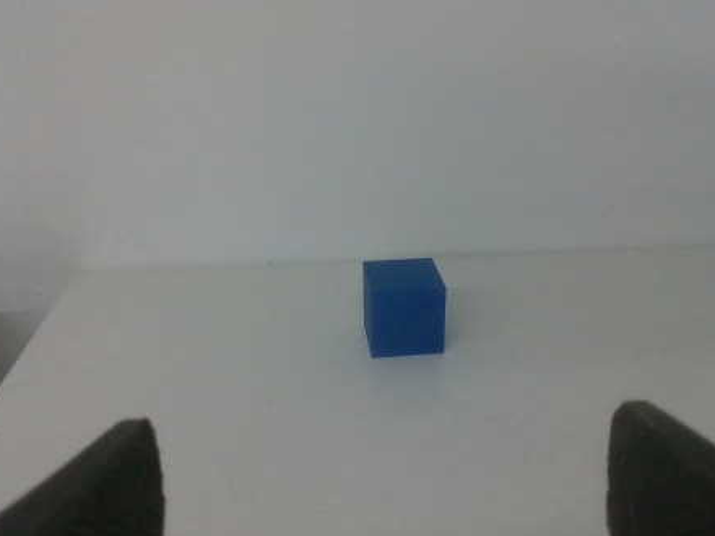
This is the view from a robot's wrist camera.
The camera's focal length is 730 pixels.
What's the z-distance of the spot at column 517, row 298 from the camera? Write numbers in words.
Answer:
fifty-eight centimetres
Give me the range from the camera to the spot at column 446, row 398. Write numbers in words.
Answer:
forty-six centimetres
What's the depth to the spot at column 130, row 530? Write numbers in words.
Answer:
ten centimetres
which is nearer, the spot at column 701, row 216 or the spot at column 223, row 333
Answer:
the spot at column 223, row 333
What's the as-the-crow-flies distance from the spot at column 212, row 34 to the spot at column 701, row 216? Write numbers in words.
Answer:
forty-five centimetres
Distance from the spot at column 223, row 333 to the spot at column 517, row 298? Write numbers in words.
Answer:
twenty-three centimetres
